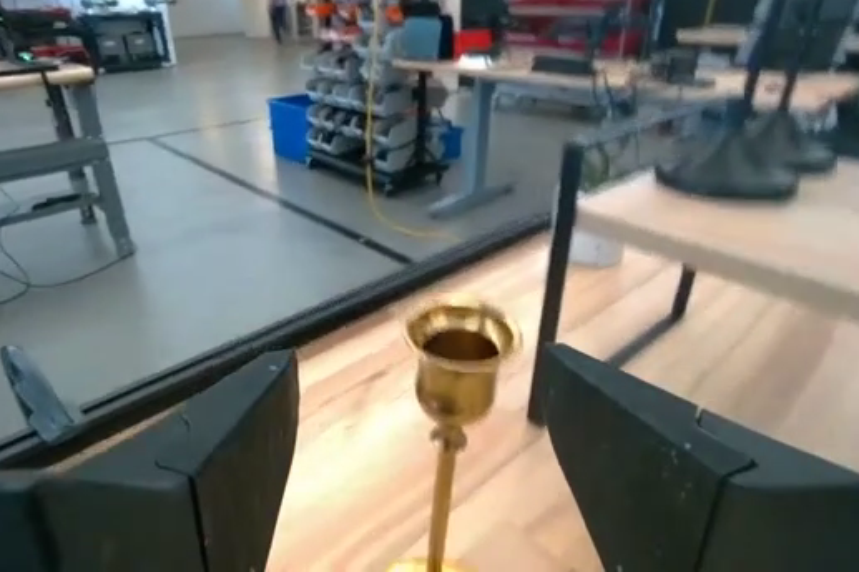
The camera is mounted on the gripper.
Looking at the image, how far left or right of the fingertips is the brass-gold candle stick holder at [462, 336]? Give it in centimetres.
right: 1.4
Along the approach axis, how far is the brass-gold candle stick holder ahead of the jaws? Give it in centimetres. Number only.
4.3
